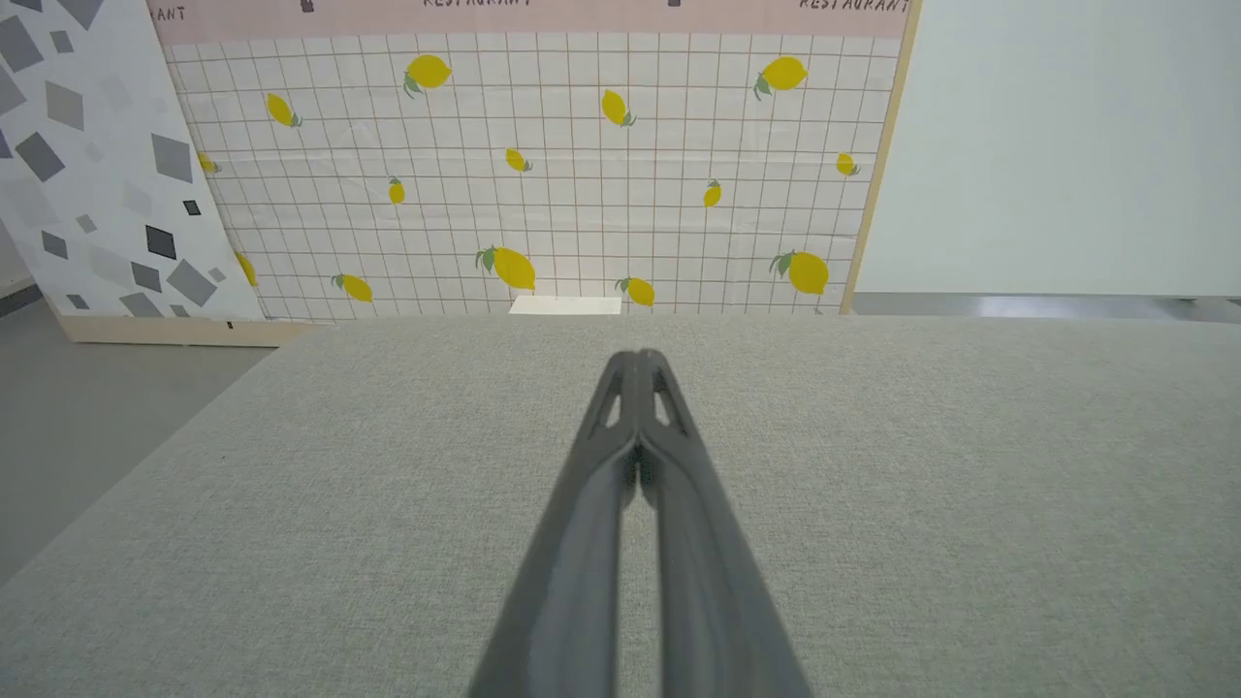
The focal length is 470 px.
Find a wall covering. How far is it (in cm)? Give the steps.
Location: (471, 151)
Opposite edges: (202, 160), (874, 160)
Span in the image = 874 - 202 = 672 px
True span ≈ 125.9 cm
Distance = focal length · true span / span in the image = 470 · 125.9 / 672 = 88.1 cm
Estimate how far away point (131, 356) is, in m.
1.106
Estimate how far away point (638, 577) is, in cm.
21.6
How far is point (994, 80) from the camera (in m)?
0.899
